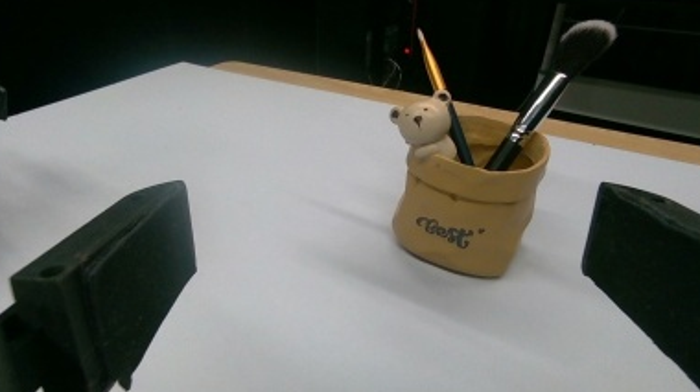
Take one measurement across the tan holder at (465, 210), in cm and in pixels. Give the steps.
Actual size ≈ 9.6 cm
Edge pixels: (446, 266), (490, 120)
Size in pixels = √((490 - 446)² + (266 - 120)²) = 152 px
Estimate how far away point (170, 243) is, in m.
0.079
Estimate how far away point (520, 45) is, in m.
1.592
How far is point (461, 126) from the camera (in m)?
0.250
